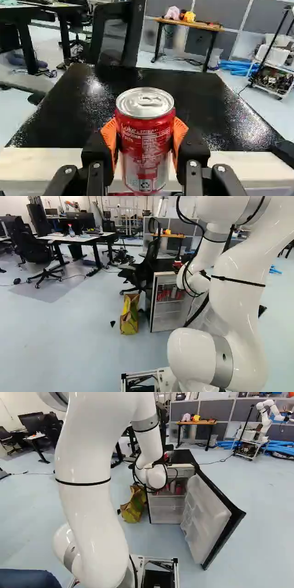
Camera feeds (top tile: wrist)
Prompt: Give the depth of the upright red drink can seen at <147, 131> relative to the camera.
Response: 0.145 meters

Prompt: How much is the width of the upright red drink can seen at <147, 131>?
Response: 0.044 meters

